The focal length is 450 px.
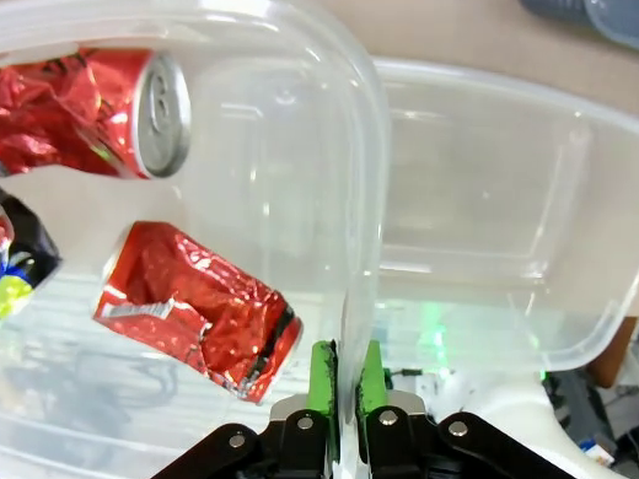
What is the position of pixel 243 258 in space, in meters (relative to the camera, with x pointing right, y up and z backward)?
(-0.063, -0.016, -0.369)

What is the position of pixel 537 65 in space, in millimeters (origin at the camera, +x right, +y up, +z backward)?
(169, 140, -305)

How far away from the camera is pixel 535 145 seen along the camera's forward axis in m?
0.335

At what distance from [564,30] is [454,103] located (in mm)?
113

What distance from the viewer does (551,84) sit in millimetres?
310

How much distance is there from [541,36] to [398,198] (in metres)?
0.179

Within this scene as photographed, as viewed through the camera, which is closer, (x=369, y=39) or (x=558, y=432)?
(x=369, y=39)

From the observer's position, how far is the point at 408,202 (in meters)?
0.366

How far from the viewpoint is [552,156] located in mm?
339

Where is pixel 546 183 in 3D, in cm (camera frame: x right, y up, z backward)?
(19.5, 5.1, -35.1)

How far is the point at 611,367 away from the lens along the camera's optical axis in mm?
1472

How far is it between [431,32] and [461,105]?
6.1cm

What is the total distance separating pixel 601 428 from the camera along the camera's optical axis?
1.291 metres

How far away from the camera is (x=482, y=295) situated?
40.7cm

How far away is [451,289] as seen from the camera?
40.6 cm

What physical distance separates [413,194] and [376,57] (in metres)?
0.117

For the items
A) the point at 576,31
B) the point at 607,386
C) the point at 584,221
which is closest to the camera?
the point at 576,31

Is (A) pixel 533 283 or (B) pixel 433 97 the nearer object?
(B) pixel 433 97

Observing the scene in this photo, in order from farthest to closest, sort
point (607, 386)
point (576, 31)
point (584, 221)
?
point (607, 386)
point (584, 221)
point (576, 31)

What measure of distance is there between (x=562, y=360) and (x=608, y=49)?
26.5 centimetres

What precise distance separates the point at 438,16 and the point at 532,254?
0.229m

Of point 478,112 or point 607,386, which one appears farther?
point 607,386

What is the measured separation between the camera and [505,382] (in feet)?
1.485
